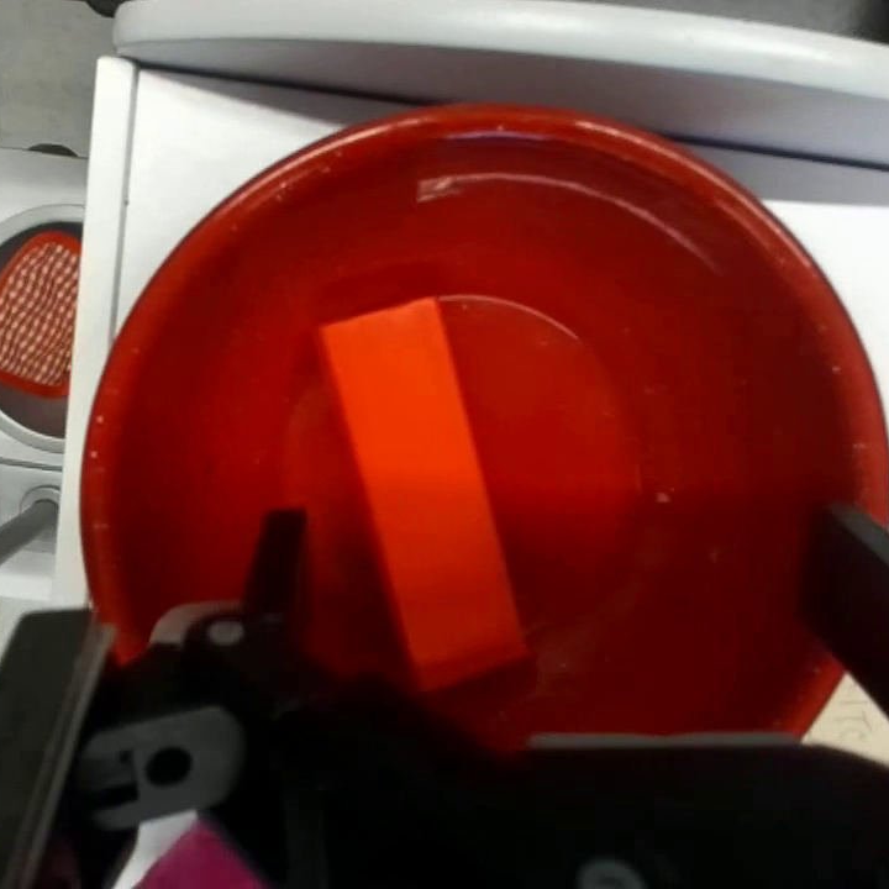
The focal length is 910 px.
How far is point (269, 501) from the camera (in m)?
0.229
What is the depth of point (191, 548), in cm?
21.0
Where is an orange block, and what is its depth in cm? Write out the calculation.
Pixel: (422, 495)
Edge pixels: (377, 313), (473, 676)
Apparent span = √((473 - 377)² + (676 - 313)²) = 375 px
True span ≈ 9.0 cm
Distance = focal length × true span / apparent span = 910 × 9.0 / 375 = 21.8 cm
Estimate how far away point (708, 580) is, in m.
0.206
